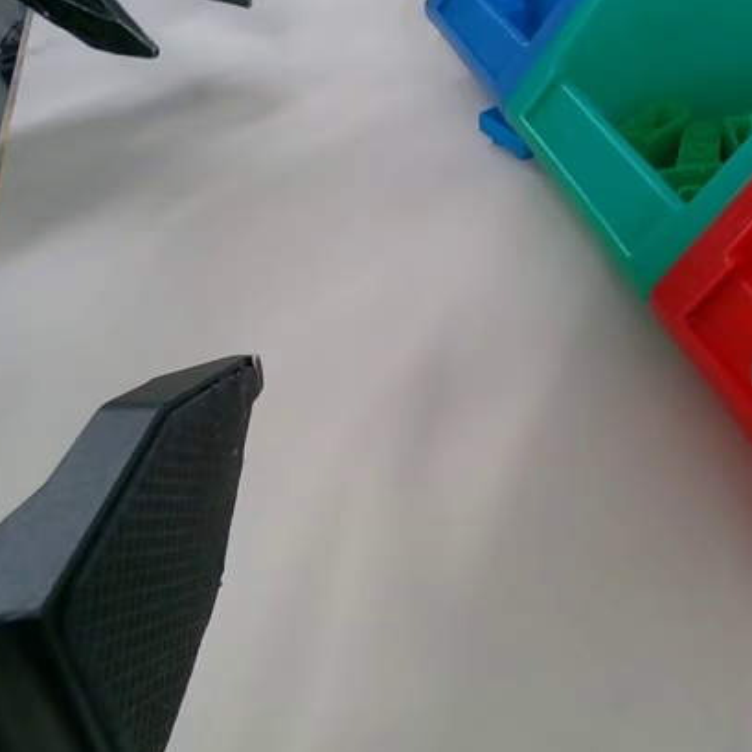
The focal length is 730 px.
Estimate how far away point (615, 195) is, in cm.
25.0
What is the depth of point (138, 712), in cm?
6.4
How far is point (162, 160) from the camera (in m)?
0.351
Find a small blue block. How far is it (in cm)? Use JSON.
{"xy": [493, 125], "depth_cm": 33.2}
